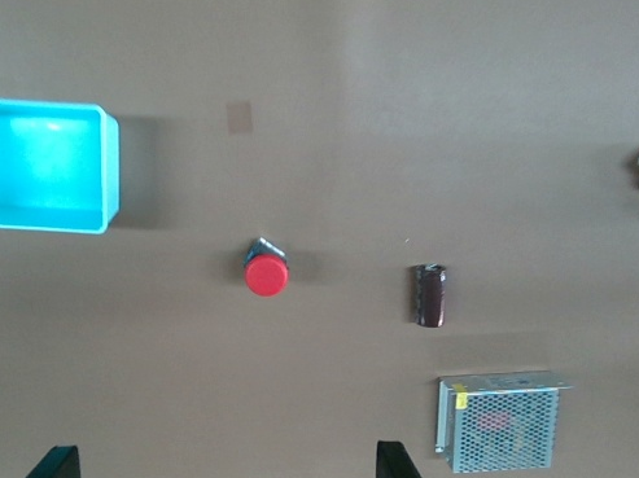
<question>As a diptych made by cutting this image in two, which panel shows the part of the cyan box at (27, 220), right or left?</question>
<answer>left</answer>
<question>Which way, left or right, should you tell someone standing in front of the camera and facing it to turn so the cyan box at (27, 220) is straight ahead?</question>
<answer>right</answer>
